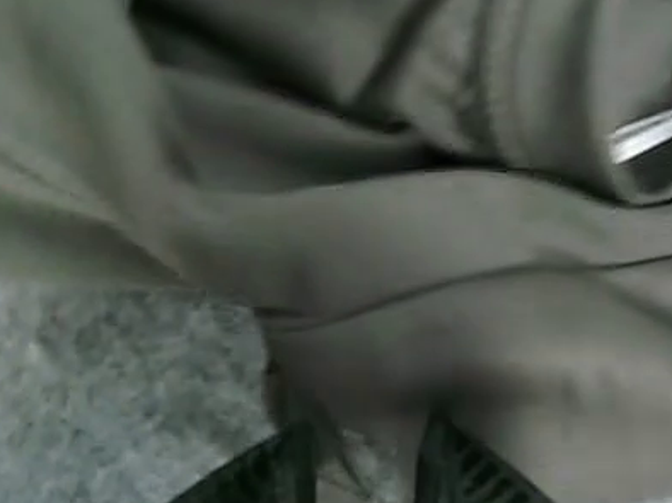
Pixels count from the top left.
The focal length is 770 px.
Compute the depth of the surface at (x=301, y=241) in camera coordinates. About 14 centimeters from the camera.
Compute the depth of the surface at (x=399, y=207) in camera coordinates. About 14 centimeters from the camera.
Compute the depth of the surface at (x=277, y=109) in camera coordinates. About 15 centimeters from the camera.
Compute the depth of the surface at (x=36, y=442) in camera coordinates. About 16 centimeters from the camera.
Compute the depth of the surface at (x=347, y=346) in camera coordinates. About 14 centimeters from the camera.
Compute the depth of the surface at (x=471, y=106) in camera coordinates. About 15 centimeters from the camera.
what is distance of the surface at (x=212, y=215) to the camera Around 14 centimeters.
